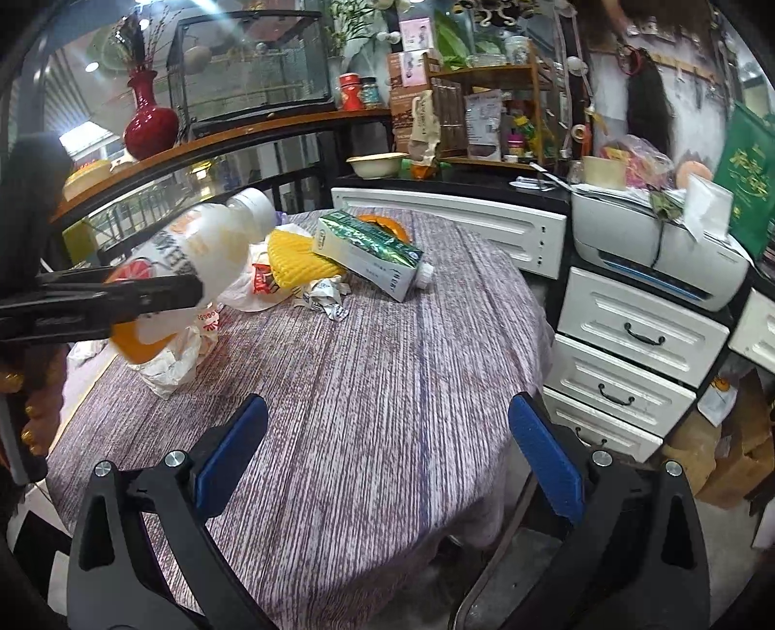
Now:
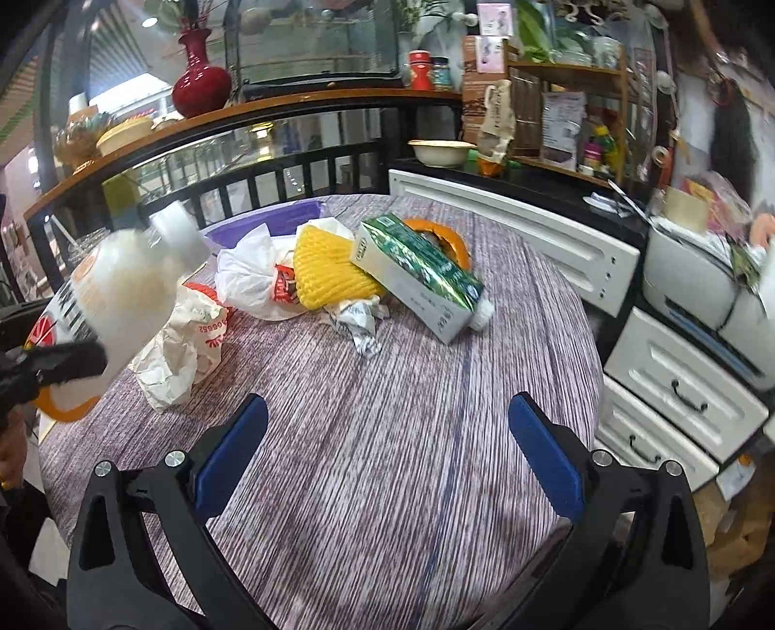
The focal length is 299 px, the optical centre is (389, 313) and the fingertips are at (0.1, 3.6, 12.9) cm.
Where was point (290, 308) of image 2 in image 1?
[268, 299]
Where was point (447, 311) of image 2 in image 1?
[396, 272]
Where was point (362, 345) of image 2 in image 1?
[333, 312]
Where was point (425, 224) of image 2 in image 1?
[369, 217]
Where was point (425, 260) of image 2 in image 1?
[372, 237]
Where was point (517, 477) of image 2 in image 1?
[477, 377]
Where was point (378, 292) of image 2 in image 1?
[339, 272]
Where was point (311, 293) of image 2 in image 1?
[287, 275]
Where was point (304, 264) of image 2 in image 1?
[277, 255]
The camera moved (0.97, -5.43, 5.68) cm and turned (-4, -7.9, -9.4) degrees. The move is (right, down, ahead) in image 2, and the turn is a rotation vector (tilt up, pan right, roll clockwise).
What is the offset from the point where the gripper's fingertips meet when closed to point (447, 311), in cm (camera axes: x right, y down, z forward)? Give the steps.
In image 1: (396, 272)
Lens distortion: small
Corrected for the turn = (396, 272) rotated by (4, 7.9, 9.4) degrees = (446, 255)
Disparity in y = 255 - 311 = -56 px
Pixels from centre = 255 - 313 = -58 px
Depth = (focal length × move down - pixels from centre × move ahead) / disparity = (299 × (-5.43) - (-58) × 5.68) / (-56) = (-1623.57 - (-329.44)) / (-56) = -1294.13 / (-56) = 23.1 cm
Right of the camera = (x - centre x) × depth / focal length = (447 - 389) × 23.1 / 299 = 4.5 cm
Down from the camera = (y - centre y) × depth / focal length = (311 - 313) × 23.1 / 299 = -0.2 cm
Offset = (right, down, depth) - fingertips = (4.5, -0.2, 23.1) - (0.1, 3.6, 12.9) = (4.4, -3.8, 10.2) cm
Between the fingers? no
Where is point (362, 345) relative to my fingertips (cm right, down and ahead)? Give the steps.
In image 1: (333, 312)
Lens distortion: small
Corrected for the turn = (333, 312) rotated by (4, 7.9, 9.4) degrees = (377, 286)
Disparity in y = 286 - 345 = -59 px
Pixels from centre = 286 - 313 = -27 px
Depth = (focal length × move down - pixels from centre × move ahead) / disparity = (299 × (-5.43) - (-27) × 5.68) / (-59) = (-1623.57 - (-153.36)) / (-59) = -1470.21 / (-59) = 24.9 cm
Right of the camera = (x - centre x) × depth / focal length = (362 - 389) × 24.9 / 299 = -2.2 cm
Down from the camera = (y - centre y) × depth / focal length = (345 - 313) × 24.9 / 299 = 2.7 cm
Offset = (right, down, depth) - fingertips = (-2.2, 2.7, 24.9) - (0.1, 3.6, 12.9) = (-2.3, -0.9, 12.0) cm
Between the fingers? no
